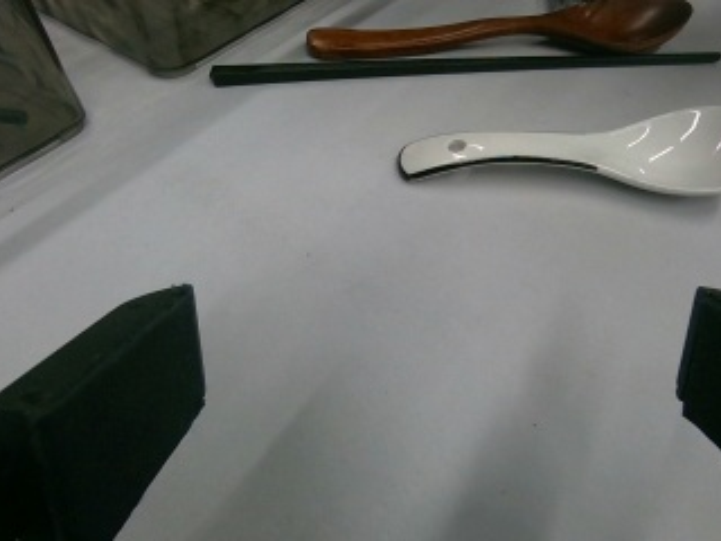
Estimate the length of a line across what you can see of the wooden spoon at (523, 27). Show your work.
Real size ≈ 17.0 cm
Endpoints: (309, 32), (681, 25)
Apparent size = √((681 − 309)² + (32 − 25)²) = 372 px
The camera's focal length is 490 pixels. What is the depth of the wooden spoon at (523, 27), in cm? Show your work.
Distance from the camera = focal length × real size ÷ apparent size = 490 × 17.0 ÷ 372 = 22.4 cm
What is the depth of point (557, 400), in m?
0.13
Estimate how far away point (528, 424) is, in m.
0.13
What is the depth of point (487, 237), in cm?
16.3
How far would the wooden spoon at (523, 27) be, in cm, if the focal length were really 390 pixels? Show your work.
Distance from the camera = focal length × real size ÷ apparent size = 390 × 17.0 ÷ 372 = 17.8 cm
